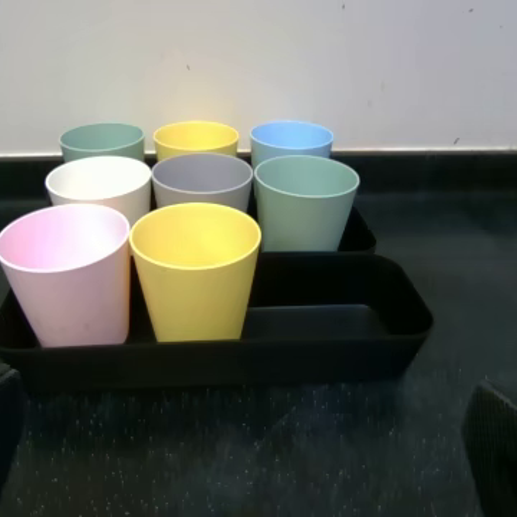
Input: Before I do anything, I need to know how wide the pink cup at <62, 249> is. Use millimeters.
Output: Roughly 63 millimeters.
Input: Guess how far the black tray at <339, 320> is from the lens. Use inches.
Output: 13.0 inches, roughly.
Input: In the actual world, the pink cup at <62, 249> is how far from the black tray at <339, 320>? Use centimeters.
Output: Just about 19.4 centimeters.
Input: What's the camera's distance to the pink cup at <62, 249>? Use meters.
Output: Its depth is about 0.289 meters.
